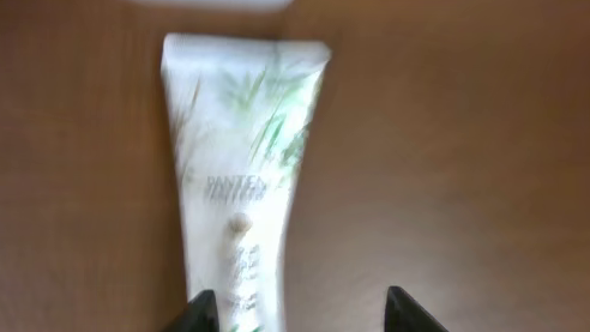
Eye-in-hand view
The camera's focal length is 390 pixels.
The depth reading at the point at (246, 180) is seventeen centimetres.
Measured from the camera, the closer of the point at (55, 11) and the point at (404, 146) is the point at (55, 11).
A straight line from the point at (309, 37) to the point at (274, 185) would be nine centimetres long.
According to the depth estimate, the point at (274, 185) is seventeen centimetres from the camera.
